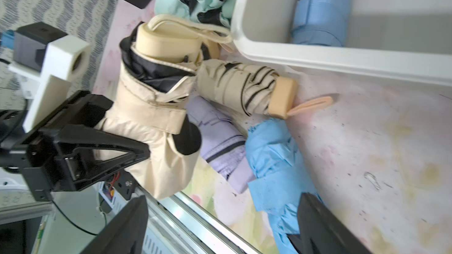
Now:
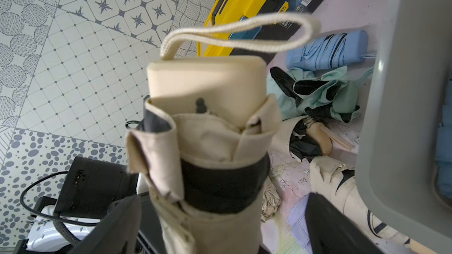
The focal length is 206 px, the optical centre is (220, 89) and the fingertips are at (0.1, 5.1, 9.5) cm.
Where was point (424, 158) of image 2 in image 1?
[285, 30]
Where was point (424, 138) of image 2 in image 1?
[286, 14]
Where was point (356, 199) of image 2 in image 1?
[234, 83]
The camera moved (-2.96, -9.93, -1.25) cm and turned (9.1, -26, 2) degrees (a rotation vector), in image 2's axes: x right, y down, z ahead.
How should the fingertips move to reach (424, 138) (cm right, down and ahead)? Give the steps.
Same point in image 1: (286, 14)
Lens distortion: small, but non-square pixels can throw off triangulation
Estimated depth ≈ 21.1 cm
Right of the camera ≈ 21.0 cm
Down from the camera ≈ 4.7 cm
Offset = (right, down, depth) - fingertips = (21.0, 4.7, 21.1) - (0.1, 5.1, 9.5) = (20.9, -0.4, 11.6) cm
Between the fingers? no
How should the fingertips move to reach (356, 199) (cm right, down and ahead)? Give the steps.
Same point in image 1: (234, 83)
Lens distortion: small, but non-square pixels can throw off triangulation
Estimated depth ≈ 26.8 cm
Right of the camera ≈ 17.8 cm
Down from the camera ≈ 13.4 cm
Offset = (right, down, depth) - fingertips = (17.8, 13.4, 26.8) - (0.1, 5.1, 9.5) = (17.7, 8.3, 17.3) cm
Between the fingers? no
